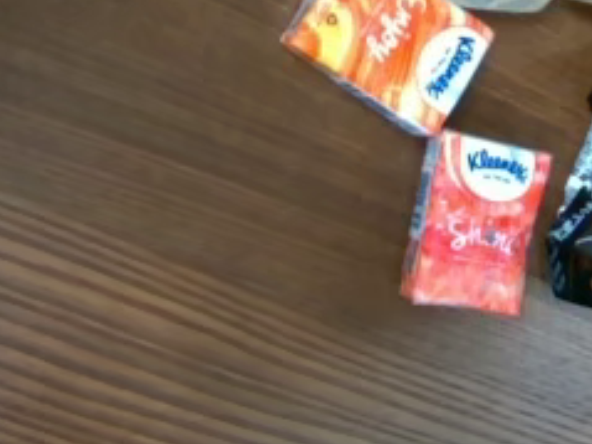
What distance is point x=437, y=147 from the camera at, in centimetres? It's about 33.3 centimetres away.
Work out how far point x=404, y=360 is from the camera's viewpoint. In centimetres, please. Depth: 37.3 centimetres.
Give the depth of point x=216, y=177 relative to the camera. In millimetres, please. Maybe 336 millimetres.
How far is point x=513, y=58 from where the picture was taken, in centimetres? Somewhere near 36.2 centimetres.
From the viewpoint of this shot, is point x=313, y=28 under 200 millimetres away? No
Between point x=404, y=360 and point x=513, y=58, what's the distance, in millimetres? They're about 148 millimetres apart.
